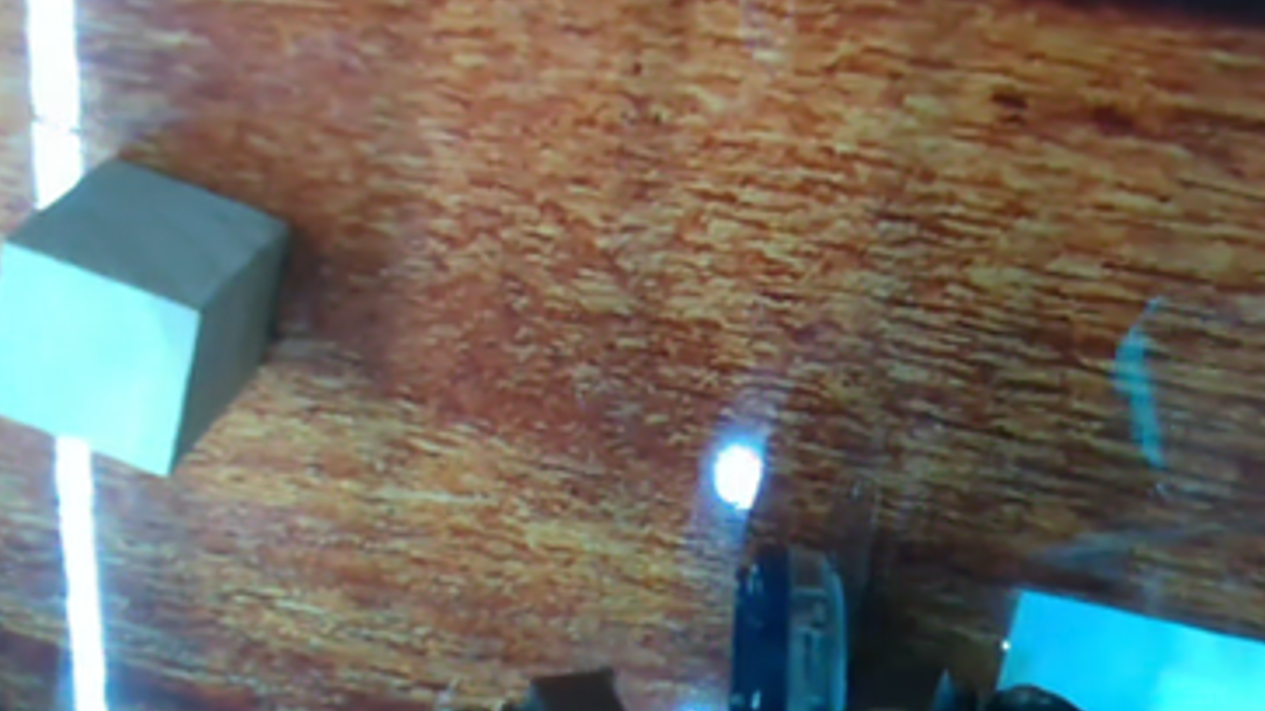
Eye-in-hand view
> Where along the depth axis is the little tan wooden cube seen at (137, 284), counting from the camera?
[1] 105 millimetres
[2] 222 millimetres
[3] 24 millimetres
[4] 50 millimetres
2
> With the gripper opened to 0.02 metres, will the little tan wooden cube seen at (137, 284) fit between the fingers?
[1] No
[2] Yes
1
